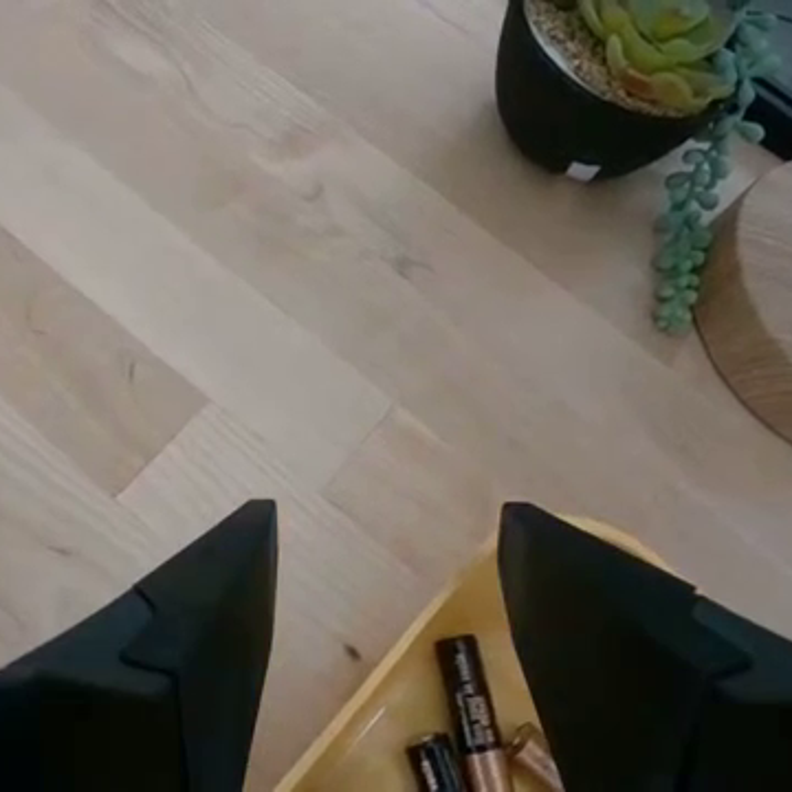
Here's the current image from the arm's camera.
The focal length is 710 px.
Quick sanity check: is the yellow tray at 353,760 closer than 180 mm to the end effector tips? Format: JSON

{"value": true}

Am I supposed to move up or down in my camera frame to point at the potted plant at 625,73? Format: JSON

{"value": "up"}

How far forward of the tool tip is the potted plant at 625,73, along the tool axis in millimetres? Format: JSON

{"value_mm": 188}

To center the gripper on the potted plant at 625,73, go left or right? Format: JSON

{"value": "right"}

